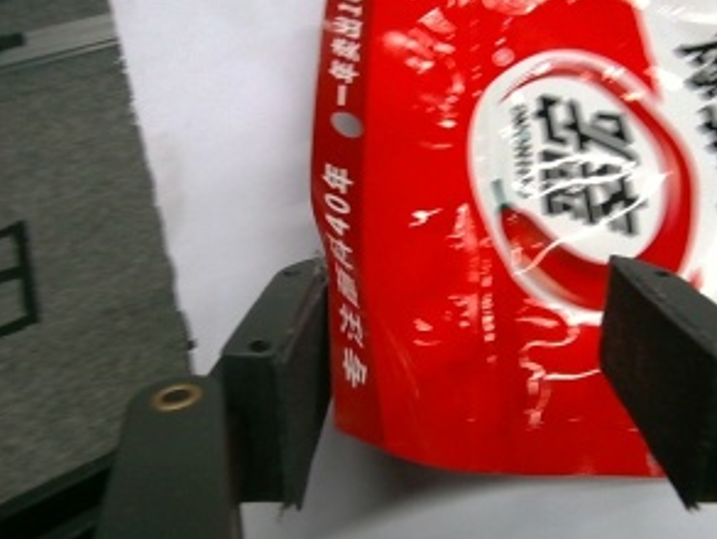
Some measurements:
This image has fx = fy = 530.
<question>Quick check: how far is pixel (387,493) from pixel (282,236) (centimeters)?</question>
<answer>About 7.1 centimeters</answer>
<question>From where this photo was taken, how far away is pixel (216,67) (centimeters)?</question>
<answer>About 18.0 centimeters</answer>
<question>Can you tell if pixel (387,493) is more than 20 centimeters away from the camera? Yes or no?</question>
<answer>No</answer>
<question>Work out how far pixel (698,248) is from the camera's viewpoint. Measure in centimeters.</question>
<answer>About 12.9 centimeters</answer>
